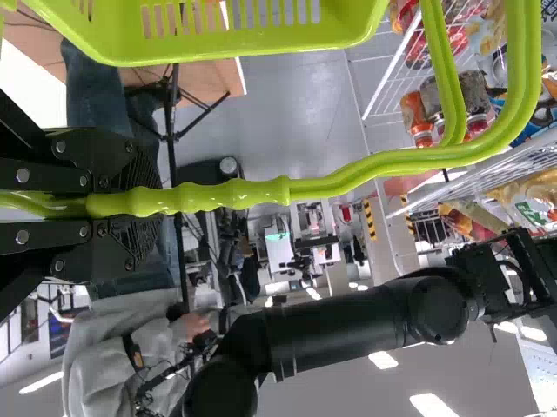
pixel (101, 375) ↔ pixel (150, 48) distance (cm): 103.9
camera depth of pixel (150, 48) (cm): 33.2
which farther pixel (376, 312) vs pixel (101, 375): pixel (101, 375)
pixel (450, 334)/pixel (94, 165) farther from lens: pixel (450, 334)
